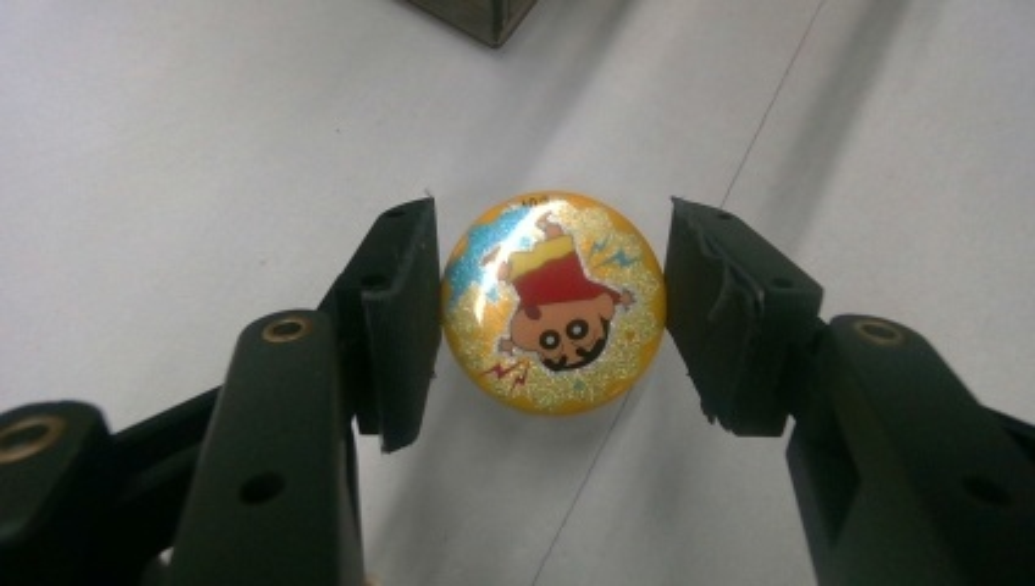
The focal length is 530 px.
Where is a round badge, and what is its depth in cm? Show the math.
Location: (550, 282)
Edge pixels: (554, 191), (554, 413)
Apparent size = 413 − 191 = 222 px
Physical size ≈ 4.0 cm
Depth = focal length × physical size ÷ apparent size = 530 × 4.0 ÷ 222 = 9.5 cm
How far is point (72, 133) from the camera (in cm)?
14.2
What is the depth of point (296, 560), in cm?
4.4
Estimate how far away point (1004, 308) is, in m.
0.135
